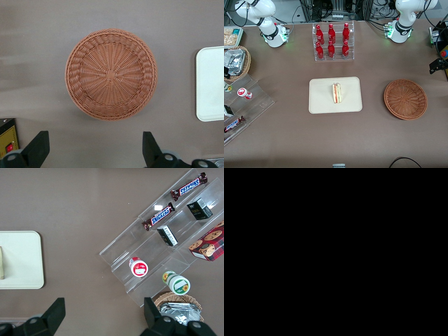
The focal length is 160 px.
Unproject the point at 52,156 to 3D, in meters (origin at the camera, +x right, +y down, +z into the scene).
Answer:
(-0.231, 0.279, 0.609)

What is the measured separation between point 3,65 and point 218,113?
79.2 cm

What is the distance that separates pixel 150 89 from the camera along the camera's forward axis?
0.52m

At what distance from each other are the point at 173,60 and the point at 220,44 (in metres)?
0.17

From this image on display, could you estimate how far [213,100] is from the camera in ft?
1.91

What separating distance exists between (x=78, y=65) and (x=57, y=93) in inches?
5.24

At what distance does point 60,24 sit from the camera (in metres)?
0.53

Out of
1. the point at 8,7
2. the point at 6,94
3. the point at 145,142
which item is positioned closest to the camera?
the point at 145,142

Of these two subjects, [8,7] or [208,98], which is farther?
[208,98]

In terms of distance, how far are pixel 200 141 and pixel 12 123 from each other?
702 millimetres

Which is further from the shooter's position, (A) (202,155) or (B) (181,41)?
(A) (202,155)

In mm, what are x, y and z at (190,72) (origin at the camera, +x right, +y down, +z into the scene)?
(277, -41, 565)

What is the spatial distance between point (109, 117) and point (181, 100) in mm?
269

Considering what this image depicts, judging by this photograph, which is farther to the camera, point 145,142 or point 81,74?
point 81,74

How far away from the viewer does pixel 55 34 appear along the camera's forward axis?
21.00 inches

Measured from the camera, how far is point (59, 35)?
1.751 feet

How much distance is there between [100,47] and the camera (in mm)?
531

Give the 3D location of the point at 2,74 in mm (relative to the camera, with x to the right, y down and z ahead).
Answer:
(-389, -35, 552)

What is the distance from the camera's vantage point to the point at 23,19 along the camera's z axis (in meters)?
0.52

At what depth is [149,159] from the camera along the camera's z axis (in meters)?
0.12

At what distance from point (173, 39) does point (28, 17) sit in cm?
49.6

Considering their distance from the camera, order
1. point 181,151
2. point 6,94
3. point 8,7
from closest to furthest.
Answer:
point 8,7, point 6,94, point 181,151

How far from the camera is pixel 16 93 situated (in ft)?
1.85
